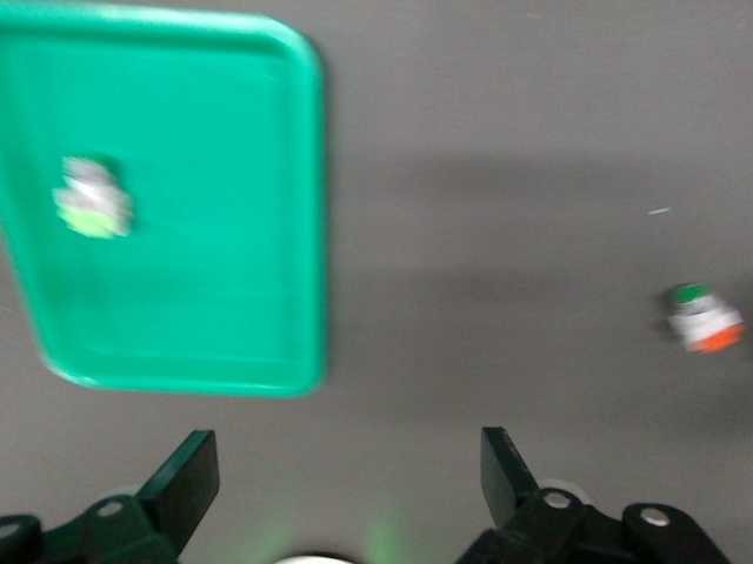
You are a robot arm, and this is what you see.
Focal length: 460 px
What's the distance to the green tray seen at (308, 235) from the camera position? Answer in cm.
37.8 cm
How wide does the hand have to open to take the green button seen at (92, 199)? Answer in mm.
68 mm
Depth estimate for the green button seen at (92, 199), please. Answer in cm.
36.8 cm
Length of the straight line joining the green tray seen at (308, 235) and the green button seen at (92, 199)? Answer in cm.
17.8 cm
